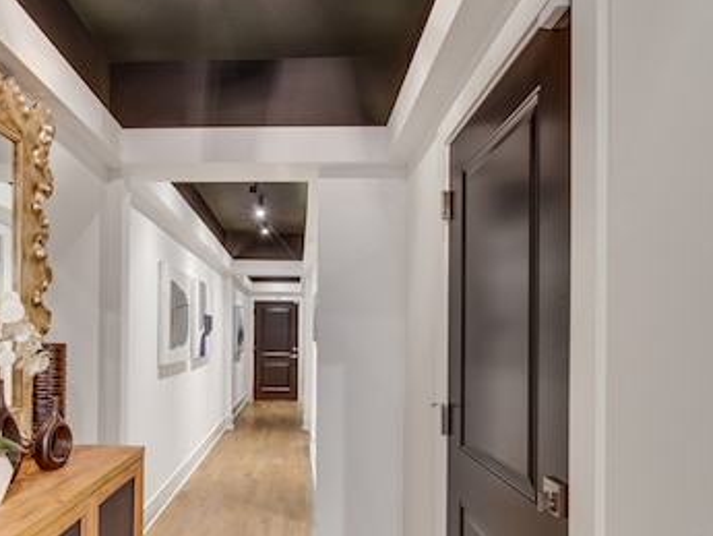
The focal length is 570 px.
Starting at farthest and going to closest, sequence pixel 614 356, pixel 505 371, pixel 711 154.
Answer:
pixel 505 371 > pixel 614 356 > pixel 711 154

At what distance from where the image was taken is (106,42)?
2697 millimetres

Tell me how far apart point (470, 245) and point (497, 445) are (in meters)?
0.65

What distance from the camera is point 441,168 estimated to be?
2.31 metres

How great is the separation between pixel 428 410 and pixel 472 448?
555 millimetres

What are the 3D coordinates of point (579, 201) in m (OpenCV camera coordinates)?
(0.41, -0.12, 1.16)

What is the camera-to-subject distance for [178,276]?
4871 millimetres

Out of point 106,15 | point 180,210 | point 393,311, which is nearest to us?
point 106,15

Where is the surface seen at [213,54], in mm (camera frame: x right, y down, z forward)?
(-714, -1033, 2848)

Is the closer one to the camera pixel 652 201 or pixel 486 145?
pixel 652 201

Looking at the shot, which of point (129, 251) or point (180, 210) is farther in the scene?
point (180, 210)

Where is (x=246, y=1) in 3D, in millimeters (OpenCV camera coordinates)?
(-463, -1081, 2415)

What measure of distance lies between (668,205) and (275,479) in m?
4.68

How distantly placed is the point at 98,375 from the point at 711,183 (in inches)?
106

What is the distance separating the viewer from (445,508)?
211 cm

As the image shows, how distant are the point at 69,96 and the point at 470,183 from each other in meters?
1.57

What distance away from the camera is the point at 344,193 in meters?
2.99

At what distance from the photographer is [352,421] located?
2.90 metres

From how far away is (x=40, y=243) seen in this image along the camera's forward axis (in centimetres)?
196

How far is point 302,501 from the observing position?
4.30m

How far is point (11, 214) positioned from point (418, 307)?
168 centimetres

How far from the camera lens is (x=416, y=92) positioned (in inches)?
87.4

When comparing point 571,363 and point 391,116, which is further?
point 391,116
